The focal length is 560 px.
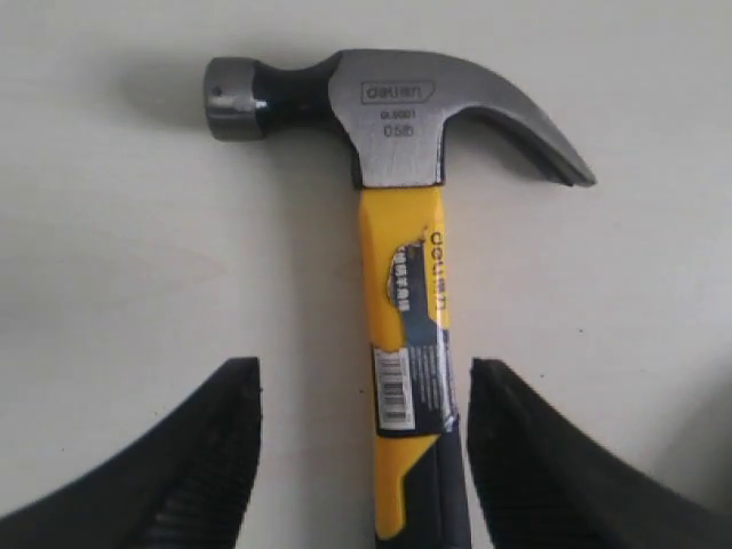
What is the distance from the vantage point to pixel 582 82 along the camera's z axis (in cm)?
18.0

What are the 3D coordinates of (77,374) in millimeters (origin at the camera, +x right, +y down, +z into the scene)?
(-87, 38, 173)

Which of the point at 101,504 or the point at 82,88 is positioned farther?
the point at 82,88

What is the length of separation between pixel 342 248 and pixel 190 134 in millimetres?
58

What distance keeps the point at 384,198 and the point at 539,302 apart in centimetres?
6.6

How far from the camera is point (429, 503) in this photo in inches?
6.23

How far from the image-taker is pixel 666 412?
187 millimetres

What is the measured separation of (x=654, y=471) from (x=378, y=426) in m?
0.098

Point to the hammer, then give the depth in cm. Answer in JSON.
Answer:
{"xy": [399, 228], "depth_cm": 15.7}

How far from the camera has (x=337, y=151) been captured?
175 millimetres

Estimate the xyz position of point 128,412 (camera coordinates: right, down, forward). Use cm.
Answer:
(-7.2, 5.0, 17.5)

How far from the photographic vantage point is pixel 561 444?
0.274 feet

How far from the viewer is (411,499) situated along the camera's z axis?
0.159m

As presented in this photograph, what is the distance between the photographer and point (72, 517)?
0.063 meters

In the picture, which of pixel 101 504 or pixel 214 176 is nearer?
pixel 101 504

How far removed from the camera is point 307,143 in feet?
0.573

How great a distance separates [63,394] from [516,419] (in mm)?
143
